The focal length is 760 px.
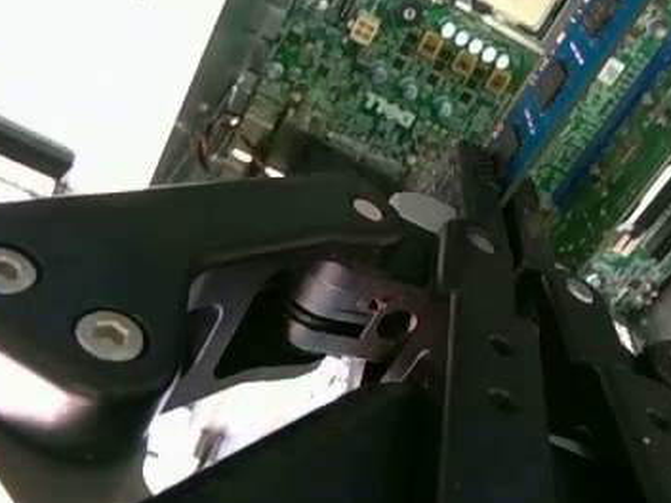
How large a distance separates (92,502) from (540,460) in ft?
0.148

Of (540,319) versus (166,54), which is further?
(166,54)

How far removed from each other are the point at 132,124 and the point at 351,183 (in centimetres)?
13.3

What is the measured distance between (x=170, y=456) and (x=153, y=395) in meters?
0.475

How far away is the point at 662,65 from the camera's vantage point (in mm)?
326

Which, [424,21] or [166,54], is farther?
[424,21]

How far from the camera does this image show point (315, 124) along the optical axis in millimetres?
379

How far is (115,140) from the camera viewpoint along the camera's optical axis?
239 millimetres

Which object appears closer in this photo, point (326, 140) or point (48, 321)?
point (48, 321)

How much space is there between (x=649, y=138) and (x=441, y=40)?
4.04 inches

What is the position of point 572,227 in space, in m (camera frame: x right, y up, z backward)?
(0.111, 0.011, -0.344)

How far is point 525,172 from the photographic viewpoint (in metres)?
0.151

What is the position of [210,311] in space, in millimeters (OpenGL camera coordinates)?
(-16, -8, -99)

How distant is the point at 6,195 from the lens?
24.2 cm

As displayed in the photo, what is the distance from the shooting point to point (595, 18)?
0.486 ft

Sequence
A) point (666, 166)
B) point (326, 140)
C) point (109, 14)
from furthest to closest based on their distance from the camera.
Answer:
1. point (326, 140)
2. point (666, 166)
3. point (109, 14)

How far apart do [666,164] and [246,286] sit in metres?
0.243

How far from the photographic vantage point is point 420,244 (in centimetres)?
12.7

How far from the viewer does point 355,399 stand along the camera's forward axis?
8.8 cm

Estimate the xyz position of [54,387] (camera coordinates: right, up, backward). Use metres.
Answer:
(-0.025, -0.012, -0.073)

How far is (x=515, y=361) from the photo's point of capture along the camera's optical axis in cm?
9.3

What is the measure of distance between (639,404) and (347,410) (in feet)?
0.126

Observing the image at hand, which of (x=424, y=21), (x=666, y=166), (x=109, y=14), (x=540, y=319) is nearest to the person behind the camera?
(x=540, y=319)
